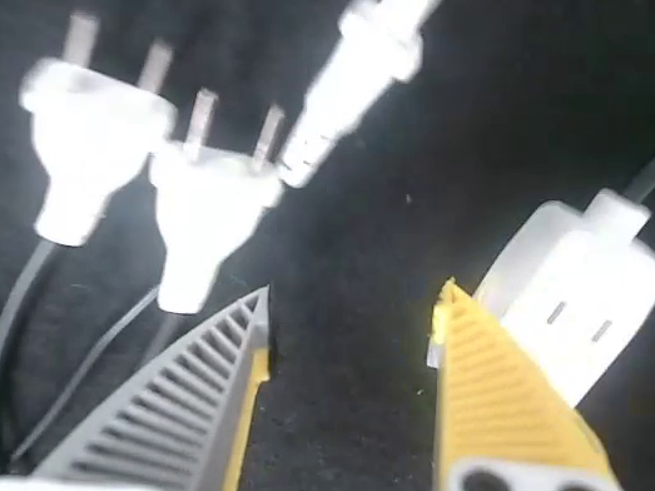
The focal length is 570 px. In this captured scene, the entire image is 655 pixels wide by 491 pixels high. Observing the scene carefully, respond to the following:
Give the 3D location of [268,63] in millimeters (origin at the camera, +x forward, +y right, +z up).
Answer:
(114, -12, 37)

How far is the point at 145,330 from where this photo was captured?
0.141 m

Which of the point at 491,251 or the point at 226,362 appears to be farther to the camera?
the point at 491,251

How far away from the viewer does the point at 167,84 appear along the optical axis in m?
0.115

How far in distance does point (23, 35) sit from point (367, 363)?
0.348ft

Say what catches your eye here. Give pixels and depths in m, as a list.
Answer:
- white plastic outlet socket [579,291]: 0.130 m

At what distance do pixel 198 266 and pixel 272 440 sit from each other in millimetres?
63

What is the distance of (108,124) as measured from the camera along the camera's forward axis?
0.344 feet

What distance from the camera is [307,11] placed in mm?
110

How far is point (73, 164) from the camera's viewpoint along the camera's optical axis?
0.362 ft

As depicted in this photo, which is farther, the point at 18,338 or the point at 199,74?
the point at 18,338

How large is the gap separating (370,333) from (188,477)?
0.231 feet

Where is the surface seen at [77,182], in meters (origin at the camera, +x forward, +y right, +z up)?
(0.115, -0.050, 0.013)

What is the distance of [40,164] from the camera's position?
0.400 feet

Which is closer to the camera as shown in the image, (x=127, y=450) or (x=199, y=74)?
(x=127, y=450)

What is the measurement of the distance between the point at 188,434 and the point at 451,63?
0.085m

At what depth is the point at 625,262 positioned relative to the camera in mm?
128

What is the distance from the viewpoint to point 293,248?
0.132 metres
